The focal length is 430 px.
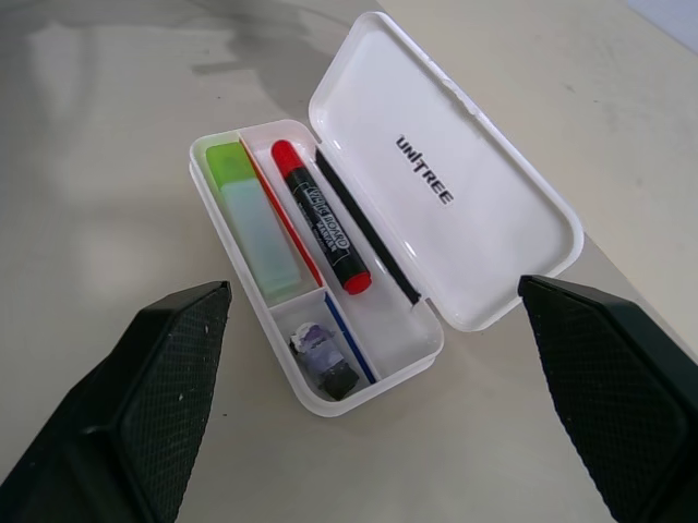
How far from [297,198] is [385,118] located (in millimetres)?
81

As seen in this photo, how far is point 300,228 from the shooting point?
0.921 feet

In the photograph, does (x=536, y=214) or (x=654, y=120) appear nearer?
(x=536, y=214)

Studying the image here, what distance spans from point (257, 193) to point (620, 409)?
0.24m

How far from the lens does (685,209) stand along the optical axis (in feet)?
1.22

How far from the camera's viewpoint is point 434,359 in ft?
0.78

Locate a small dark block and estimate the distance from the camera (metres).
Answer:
(323, 360), 0.220 metres

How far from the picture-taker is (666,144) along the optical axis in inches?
16.78

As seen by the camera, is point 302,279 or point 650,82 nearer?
point 302,279

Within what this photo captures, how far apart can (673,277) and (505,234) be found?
19.0 centimetres

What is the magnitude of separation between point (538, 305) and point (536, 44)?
20.66 inches

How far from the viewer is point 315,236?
0.27m

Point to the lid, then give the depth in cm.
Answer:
(441,173), 26.0 cm

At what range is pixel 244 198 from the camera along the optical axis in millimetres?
273

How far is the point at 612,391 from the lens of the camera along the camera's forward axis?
69 millimetres

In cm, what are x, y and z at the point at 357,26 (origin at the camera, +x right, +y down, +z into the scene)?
(0.9, -15.6, 28.4)

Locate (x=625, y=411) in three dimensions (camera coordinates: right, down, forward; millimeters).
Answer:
(44, 23, 66)

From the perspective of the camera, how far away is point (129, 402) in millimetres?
58

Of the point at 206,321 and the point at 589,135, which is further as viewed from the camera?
the point at 589,135
